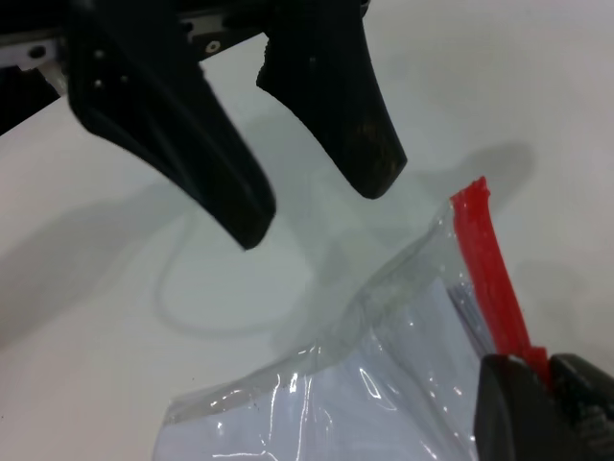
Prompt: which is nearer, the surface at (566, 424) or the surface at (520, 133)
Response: the surface at (566, 424)

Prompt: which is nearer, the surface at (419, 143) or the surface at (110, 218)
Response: the surface at (419, 143)

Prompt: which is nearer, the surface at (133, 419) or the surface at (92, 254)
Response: the surface at (133, 419)

